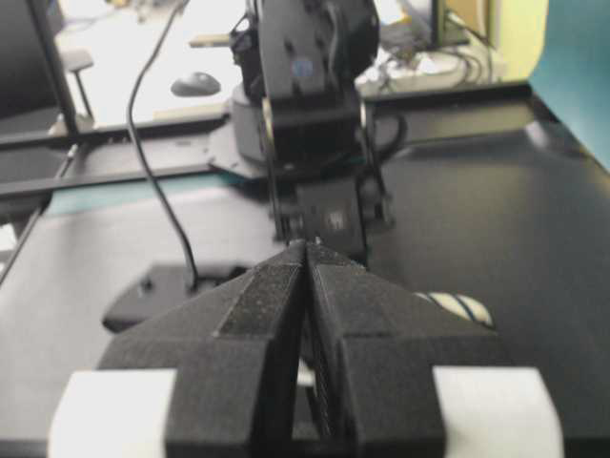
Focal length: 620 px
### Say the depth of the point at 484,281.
21.8 inches

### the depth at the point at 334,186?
16.1 inches

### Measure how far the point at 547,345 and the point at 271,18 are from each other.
12.6 inches

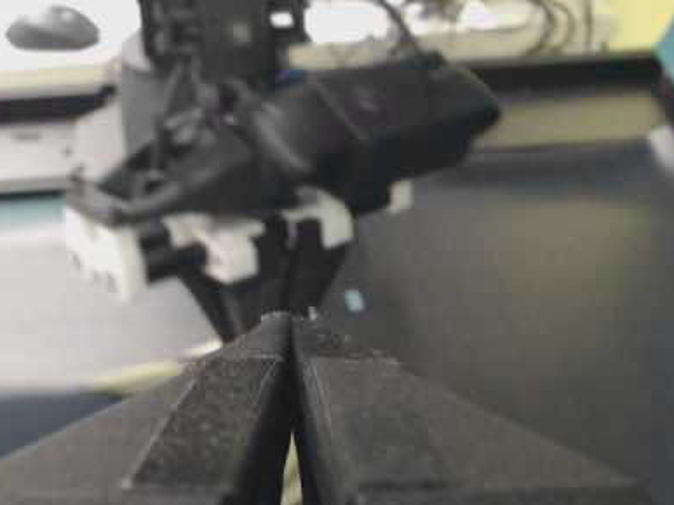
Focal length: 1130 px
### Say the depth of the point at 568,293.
26.7 inches

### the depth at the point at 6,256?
29.2 inches

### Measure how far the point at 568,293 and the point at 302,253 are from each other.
10.1 inches

